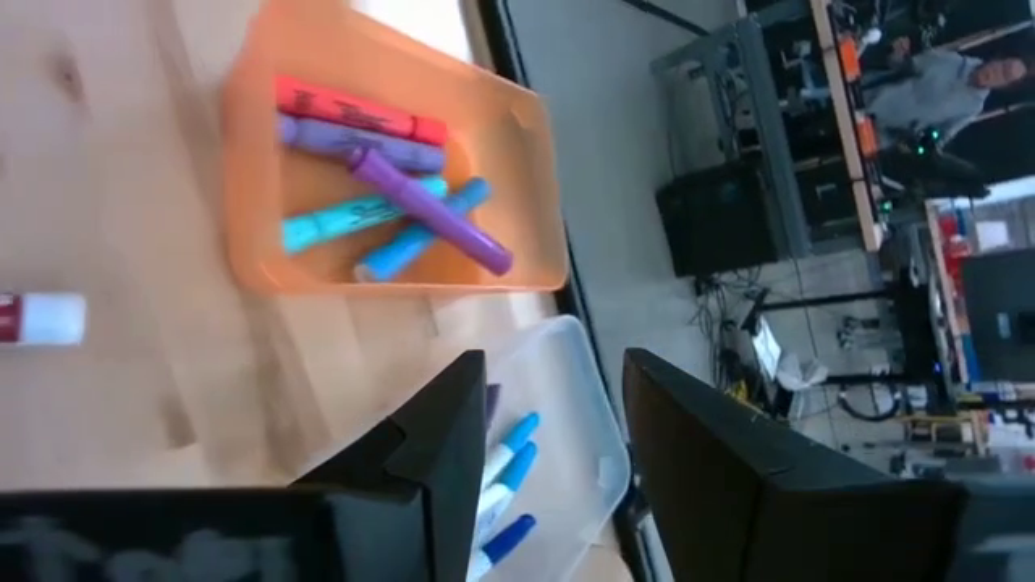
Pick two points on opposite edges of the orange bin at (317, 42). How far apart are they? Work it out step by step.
True size ≈ 19.0 cm
Edges: (224, 148), (551, 143)
Apparent size = sqrt((551 - 224)^2 + (148 - 143)^2) = 327 px
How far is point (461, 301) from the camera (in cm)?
35.0
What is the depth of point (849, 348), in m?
3.649
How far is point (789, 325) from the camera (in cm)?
345.0
